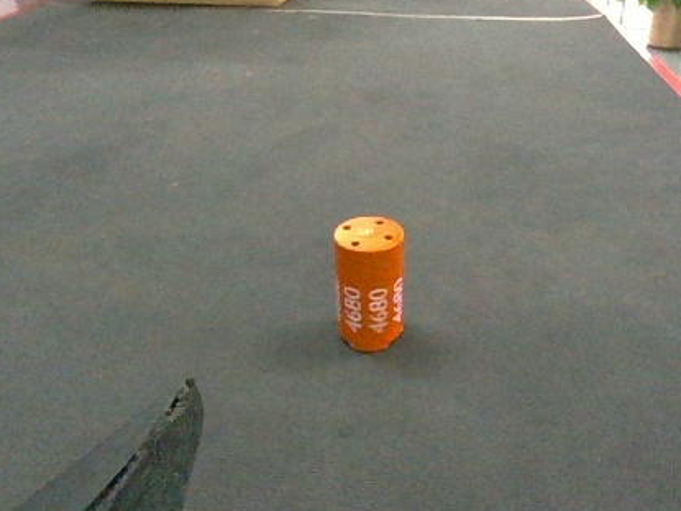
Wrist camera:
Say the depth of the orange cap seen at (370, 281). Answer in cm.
40.2 cm
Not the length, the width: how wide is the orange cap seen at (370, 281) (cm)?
4.1 cm
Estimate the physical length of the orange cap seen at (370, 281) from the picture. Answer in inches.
3.5 in
